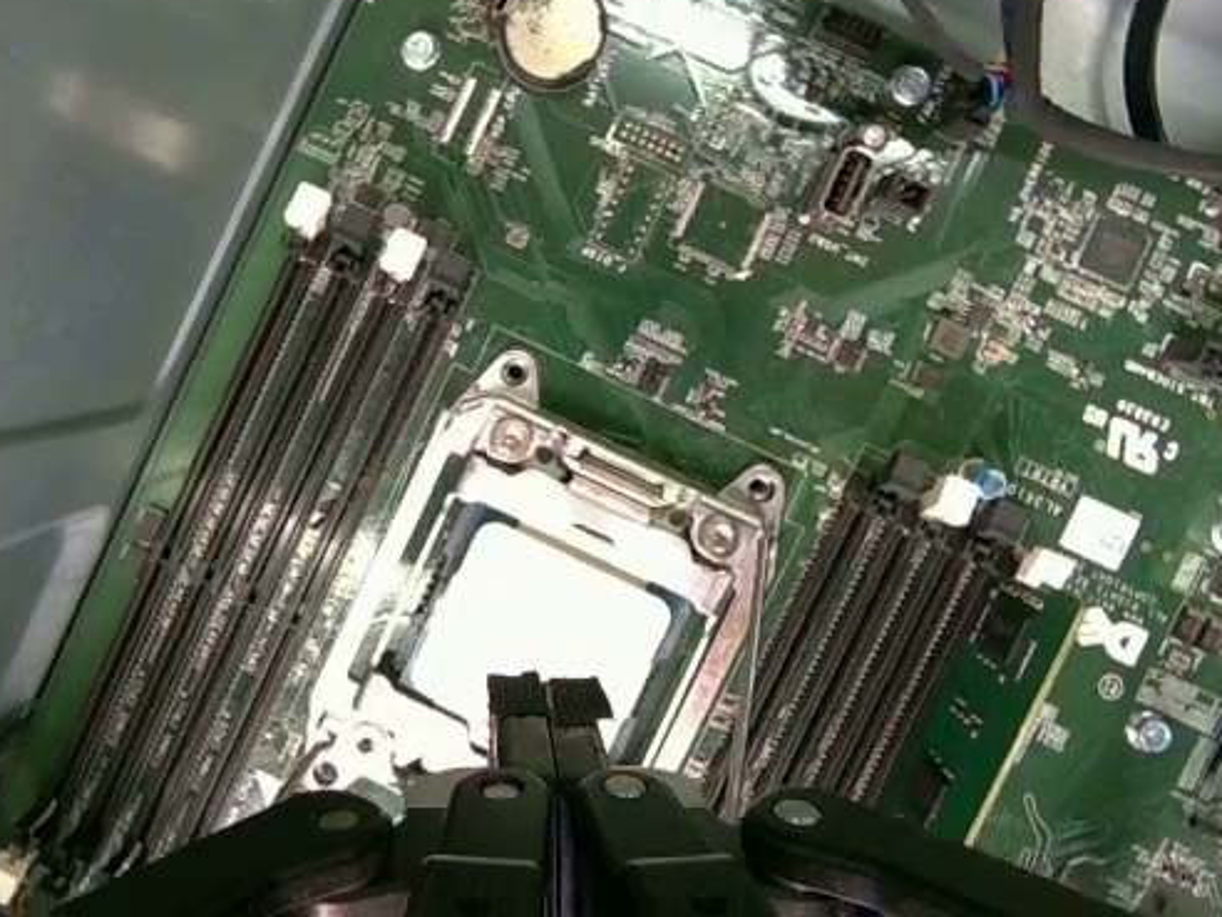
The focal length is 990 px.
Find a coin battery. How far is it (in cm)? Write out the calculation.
Pixel: (555, 28)
Edges: (500, 34), (604, 34)
Size in the image = 604 - 500 = 104 px
Actual size ≈ 2.1 cm
Depth = focal length * actual size / size in the image = 990 * 2.1 / 104 = 20.0 cm
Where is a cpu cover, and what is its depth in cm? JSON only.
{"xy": [674, 513], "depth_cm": 20.1}
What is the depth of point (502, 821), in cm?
10.4
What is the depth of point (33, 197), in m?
0.127
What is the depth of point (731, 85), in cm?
20.2
